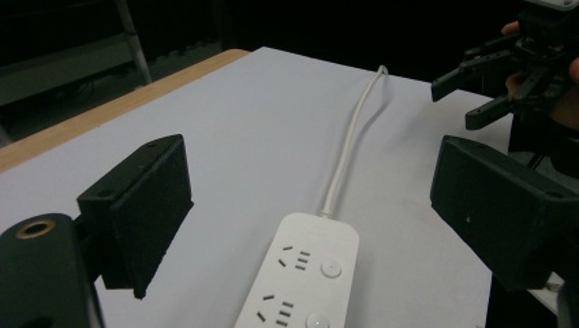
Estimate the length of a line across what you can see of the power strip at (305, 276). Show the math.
Physical size ≈ 6.6 cm
Endpoints: (261, 269), (350, 284)
Size in the image = √((350 - 261)² + (284 - 269)²) = 90 px
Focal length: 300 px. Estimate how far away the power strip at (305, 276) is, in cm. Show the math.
Depth = focal length · physical size / size in the image = 300 · 6.6 / 90 = 22.0 cm
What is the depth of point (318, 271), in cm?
22.1
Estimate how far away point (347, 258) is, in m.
0.23
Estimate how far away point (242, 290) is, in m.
0.24
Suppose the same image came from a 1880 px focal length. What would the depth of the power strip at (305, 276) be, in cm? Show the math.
Depth = focal length · physical size / size in the image = 1880 · 6.6 / 90 = 137.9 cm
